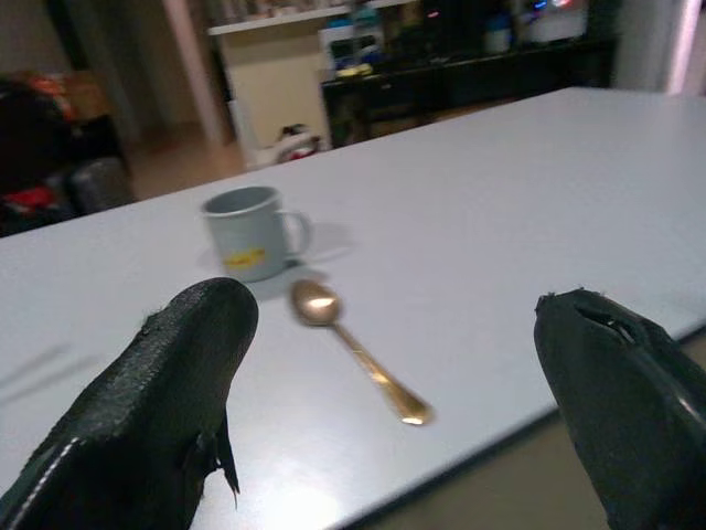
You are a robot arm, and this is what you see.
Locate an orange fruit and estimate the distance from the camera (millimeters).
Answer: This photo doesn't show any orange fruit.
Tell me which of the point at column 618, row 506 and the grey-blue mug sits nearer to the lens.
Answer: the point at column 618, row 506
Camera distance of the gold spoon?
Answer: 347 mm
Between the point at column 226, row 374 and the point at column 460, row 292, which is further from where the shot was taken?
Answer: the point at column 460, row 292
